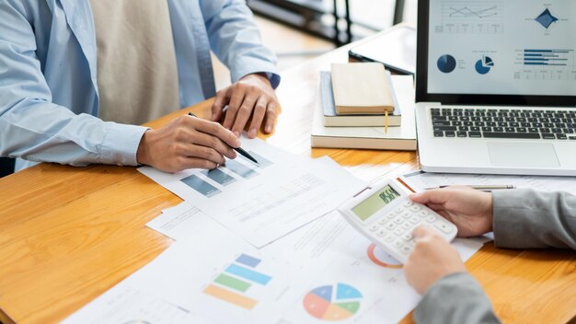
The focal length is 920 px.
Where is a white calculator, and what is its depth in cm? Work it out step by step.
Location: (392, 218)
Opposite edges: (342, 204), (455, 237)
Span in the image = sqrt((455 - 342)^2 + (237 - 204)^2) = 118 px
True span ≈ 14.9 cm
Depth = focal length * true span / span in the image = 920 * 14.9 / 118 = 116.2 cm
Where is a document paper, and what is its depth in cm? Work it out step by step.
Location: (262, 190)
Opposite edges: (144, 174), (365, 185)
Span in the image = sqrt((365 - 144)^2 + (185 - 174)^2) = 221 px
True span ≈ 30.8 cm
Depth = focal length * true span / span in the image = 920 * 30.8 / 221 = 128.2 cm
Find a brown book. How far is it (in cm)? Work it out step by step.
Location: (361, 88)
Opposite edges: (331, 75), (393, 102)
Span in the image = sqrt((393 - 331)^2 + (102 - 75)^2) = 68 px
True span ≈ 10.5 cm
Depth = focal length * true span / span in the image = 920 * 10.5 / 68 = 142.1 cm
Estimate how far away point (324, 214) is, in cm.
122.9
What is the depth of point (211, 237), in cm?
118.9
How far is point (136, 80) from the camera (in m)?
1.618
